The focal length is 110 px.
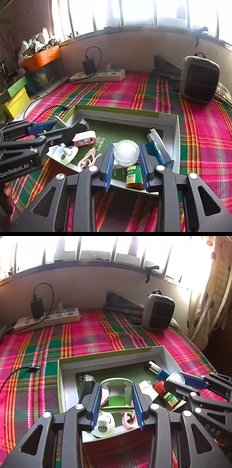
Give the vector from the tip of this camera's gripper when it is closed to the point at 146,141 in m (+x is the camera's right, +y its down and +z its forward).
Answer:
(0.044, 0.007, 0.069)

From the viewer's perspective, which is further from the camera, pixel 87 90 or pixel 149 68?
pixel 149 68

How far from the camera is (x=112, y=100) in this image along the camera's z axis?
31.4 centimetres

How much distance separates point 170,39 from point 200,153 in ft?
1.364

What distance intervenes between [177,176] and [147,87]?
1.062 feet

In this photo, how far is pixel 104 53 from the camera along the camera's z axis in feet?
1.500

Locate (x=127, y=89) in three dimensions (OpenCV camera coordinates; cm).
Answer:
(3.7, -8.6, 35.1)

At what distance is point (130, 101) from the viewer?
299mm

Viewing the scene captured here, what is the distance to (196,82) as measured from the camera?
0.225 meters

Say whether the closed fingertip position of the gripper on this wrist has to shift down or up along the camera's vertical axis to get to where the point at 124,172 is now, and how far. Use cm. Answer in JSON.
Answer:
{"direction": "down", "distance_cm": 5.0}

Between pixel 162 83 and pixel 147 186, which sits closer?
pixel 147 186

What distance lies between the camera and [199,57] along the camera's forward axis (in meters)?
0.194

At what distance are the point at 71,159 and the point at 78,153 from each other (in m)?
0.030

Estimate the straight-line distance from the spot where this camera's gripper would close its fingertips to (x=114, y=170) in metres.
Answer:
0.062

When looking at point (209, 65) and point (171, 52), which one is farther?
point (171, 52)

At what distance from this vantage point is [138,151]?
10.6 cm

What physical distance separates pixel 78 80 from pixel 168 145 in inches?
17.27

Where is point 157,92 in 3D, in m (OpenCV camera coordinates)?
(0.130, -0.075, 0.322)

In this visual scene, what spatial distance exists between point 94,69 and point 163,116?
0.386 m

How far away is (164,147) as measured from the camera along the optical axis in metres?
0.169

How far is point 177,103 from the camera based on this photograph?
0.271 meters

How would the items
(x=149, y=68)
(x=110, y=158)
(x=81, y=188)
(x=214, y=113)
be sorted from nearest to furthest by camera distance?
(x=81, y=188)
(x=110, y=158)
(x=214, y=113)
(x=149, y=68)

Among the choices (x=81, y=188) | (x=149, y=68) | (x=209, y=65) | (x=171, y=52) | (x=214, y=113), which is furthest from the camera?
(x=149, y=68)

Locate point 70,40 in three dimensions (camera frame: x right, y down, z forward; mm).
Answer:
(-258, -413, 461)

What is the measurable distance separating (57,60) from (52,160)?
1.872 ft

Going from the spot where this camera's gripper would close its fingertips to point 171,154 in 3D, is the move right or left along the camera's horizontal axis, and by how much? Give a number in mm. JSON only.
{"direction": "right", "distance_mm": 83}

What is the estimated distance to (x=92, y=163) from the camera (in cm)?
16.3
